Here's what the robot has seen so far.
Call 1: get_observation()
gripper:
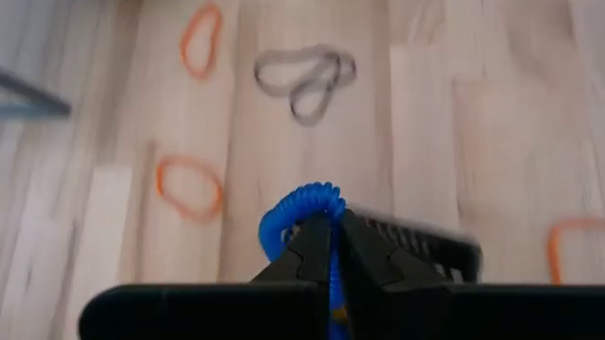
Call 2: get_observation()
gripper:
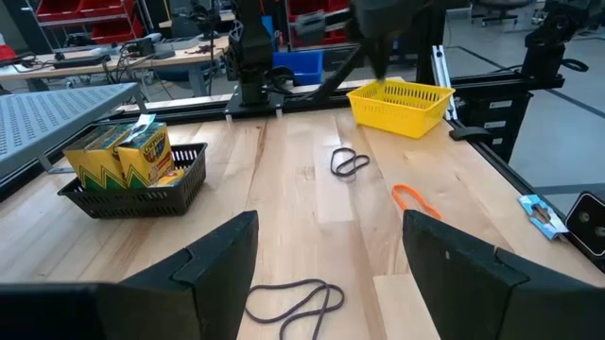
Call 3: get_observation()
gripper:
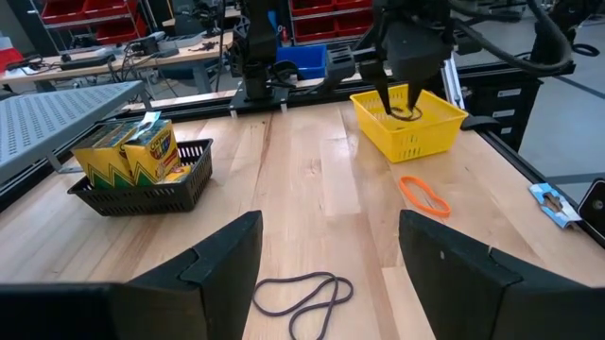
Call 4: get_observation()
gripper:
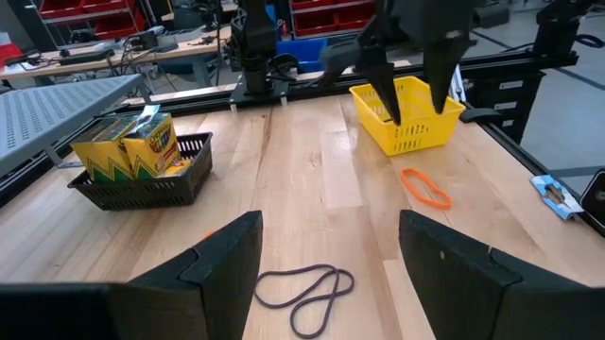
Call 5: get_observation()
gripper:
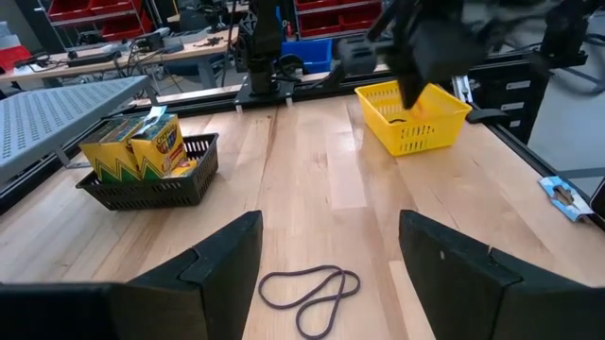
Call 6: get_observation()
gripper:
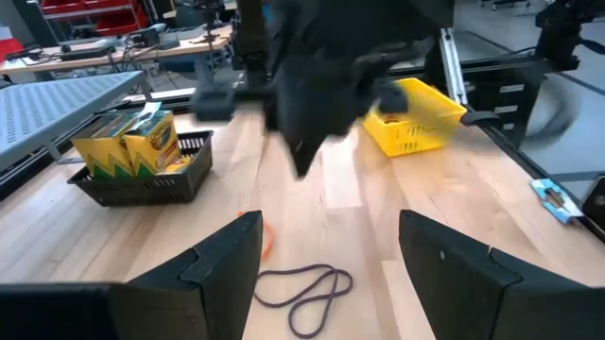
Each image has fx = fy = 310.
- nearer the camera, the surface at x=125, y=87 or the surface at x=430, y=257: the surface at x=430, y=257
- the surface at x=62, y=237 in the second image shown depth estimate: 15 inches
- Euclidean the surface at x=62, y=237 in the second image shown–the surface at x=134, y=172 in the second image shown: 5 inches
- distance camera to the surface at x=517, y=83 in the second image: 25 inches
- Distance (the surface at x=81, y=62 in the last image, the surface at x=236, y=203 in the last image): 76 inches
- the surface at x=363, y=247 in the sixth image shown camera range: 12 inches
